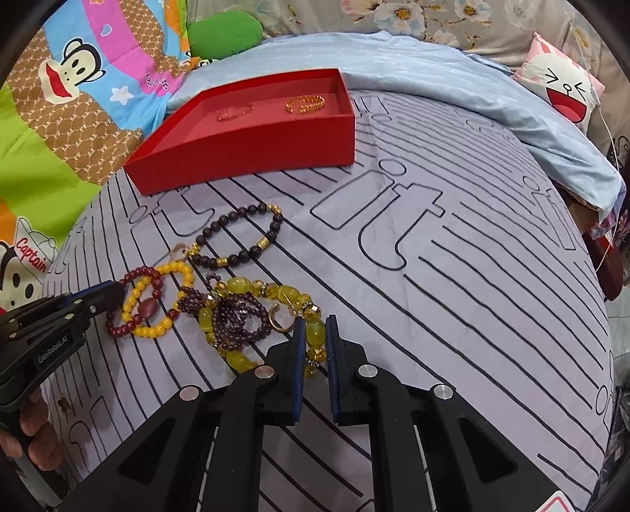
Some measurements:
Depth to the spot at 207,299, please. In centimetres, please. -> 13.7 cm
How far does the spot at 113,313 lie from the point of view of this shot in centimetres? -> 14.8 cm
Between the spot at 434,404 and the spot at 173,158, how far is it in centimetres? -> 25.6 cm
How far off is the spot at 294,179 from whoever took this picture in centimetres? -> 20.3 cm
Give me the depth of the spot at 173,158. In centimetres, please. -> 18.6 cm
